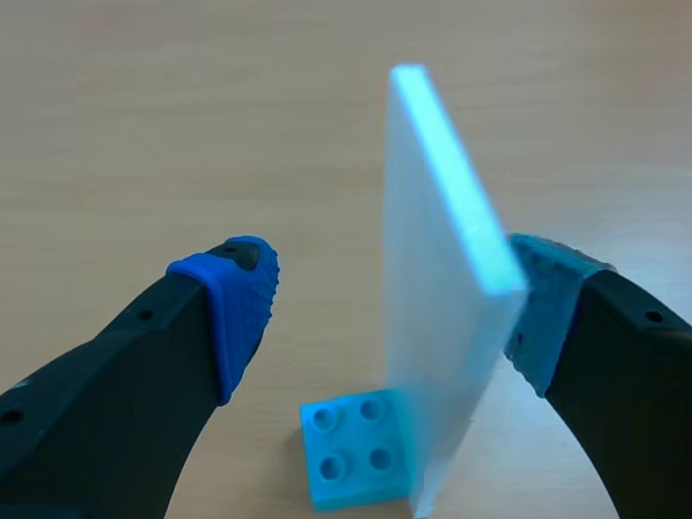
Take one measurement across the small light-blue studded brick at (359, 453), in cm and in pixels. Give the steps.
Actual size ≈ 3.4 cm
Opposite edges: (350, 395), (367, 505)
Size in pixels = √((367 − 350)² + (505 − 395)²) = 111 px
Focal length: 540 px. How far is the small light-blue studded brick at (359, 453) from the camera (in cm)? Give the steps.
Distance = focal length × actual size ÷ size in pixels = 540 × 3.4 ÷ 111 = 16.5 cm
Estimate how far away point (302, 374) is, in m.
0.208
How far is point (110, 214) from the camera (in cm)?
26.2
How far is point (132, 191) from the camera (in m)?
0.271
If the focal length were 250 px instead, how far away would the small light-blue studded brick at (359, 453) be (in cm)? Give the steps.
Distance = focal length × actual size ÷ size in pixels = 250 × 3.4 ÷ 111 = 7.7 cm
